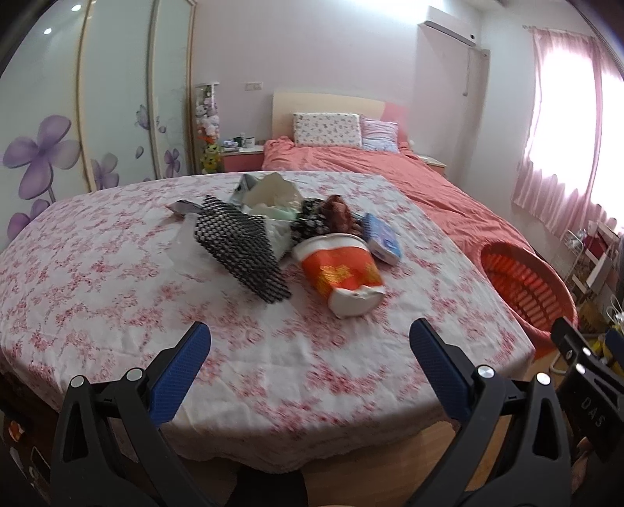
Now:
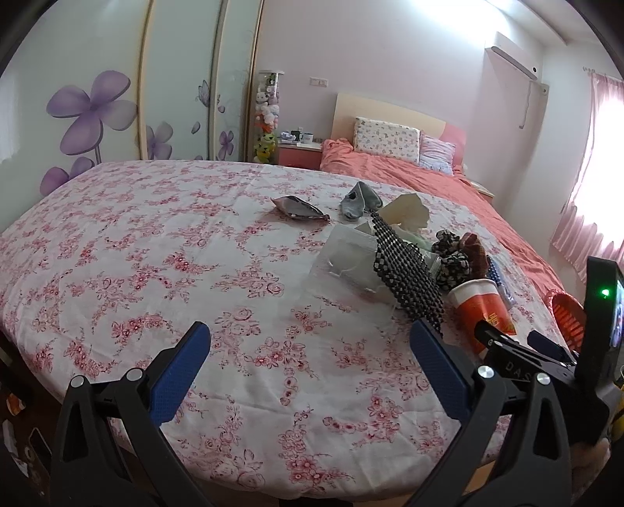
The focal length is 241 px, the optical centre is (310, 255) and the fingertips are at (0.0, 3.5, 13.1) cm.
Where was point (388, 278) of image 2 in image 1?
[207, 246]
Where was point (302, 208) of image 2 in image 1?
[192, 208]
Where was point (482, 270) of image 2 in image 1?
[339, 226]
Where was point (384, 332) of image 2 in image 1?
[228, 295]
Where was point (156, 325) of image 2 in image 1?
[80, 310]
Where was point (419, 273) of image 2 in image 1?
[251, 239]
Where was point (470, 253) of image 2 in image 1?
[328, 213]
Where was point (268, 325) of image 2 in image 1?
[143, 298]
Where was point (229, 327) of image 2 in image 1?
[119, 303]
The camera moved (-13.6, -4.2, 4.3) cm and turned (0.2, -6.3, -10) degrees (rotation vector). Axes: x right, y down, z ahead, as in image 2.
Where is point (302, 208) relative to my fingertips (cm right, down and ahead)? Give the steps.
Match in image 1: (192, 208)
Lens distortion: too large to triangulate
Estimated depth ≈ 34.4 cm
Right of the camera = (x − centre x) × depth / focal length = (302 − 310) × 34.4 / 241 = -1.1 cm
Down from the camera = (y − centre y) × depth / focal length = (208 − 255) × 34.4 / 241 = -6.7 cm
From the fingertips = (right, down, depth) − fingertips = (-1.1, -6.7, 34.4) − (0.0, 3.5, 13.1) = (-1.1, -10.2, 21.3) cm
Between the fingers? no
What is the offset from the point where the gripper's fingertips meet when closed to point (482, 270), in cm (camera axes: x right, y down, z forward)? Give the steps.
Match in image 1: (339, 226)
Lens distortion: too large to triangulate
Estimated depth ≈ 23.6 cm
Right of the camera ≈ 20.7 cm
Down from the camera ≈ 1.9 cm
From the fingertips = (right, down, depth) − fingertips = (20.7, 1.9, 23.6) − (0.0, 3.5, 13.1) = (20.7, -1.6, 10.5) cm
Between the fingers? no
